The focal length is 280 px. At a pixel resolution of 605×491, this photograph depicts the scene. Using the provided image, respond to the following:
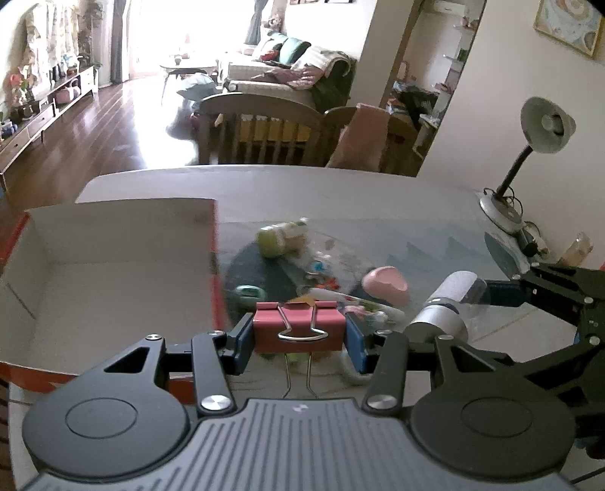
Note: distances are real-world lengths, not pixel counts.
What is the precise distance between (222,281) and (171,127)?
2529mm

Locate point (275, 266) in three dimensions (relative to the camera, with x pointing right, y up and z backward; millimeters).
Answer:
(-34, -21, -412)

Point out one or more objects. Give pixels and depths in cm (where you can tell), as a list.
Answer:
- green-lidded bottle [282, 238]: 39.8 cm
- red box [114, 264]: 34.6 cm
- desk lamp [529, 151]
- dark mat [257, 272]: 39.8 cm
- red binder clip [299, 327]: 14.8 cm
- teal ring [248, 293]

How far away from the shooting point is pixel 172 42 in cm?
318.8

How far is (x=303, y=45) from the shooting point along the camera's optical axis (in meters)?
2.284

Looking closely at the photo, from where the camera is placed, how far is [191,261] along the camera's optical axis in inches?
15.05

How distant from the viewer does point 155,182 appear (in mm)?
492

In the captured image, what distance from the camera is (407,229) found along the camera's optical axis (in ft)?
1.798

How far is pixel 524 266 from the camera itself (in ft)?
1.870

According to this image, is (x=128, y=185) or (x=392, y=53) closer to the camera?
(x=128, y=185)

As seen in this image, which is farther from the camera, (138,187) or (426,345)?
(138,187)

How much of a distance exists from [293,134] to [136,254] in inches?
66.77

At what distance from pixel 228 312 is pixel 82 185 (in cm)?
197.6

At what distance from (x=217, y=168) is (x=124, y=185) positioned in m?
0.197

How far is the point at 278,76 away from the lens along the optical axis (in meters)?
1.777

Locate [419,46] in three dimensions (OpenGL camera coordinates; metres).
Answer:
(2.133, 3.648, -3.707)

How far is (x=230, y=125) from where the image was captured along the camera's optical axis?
1833mm

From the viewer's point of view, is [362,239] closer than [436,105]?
Yes
